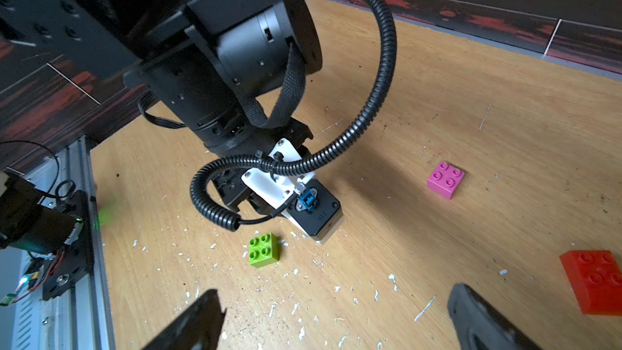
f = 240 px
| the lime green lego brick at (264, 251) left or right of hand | left |
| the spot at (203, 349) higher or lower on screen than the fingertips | lower |
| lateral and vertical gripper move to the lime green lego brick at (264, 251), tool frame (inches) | left 3.4; down 5.6 |
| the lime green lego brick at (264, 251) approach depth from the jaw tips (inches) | 6.4 |
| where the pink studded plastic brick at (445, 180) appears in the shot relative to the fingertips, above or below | above |
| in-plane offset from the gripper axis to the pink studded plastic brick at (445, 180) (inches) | right 5.4; down 2.4 |
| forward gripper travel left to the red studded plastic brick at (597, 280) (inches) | 3.3 |
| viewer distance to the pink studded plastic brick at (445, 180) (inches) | 11.5 |
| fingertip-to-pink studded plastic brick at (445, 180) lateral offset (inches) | right 5.4 |
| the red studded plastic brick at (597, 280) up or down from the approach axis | down |
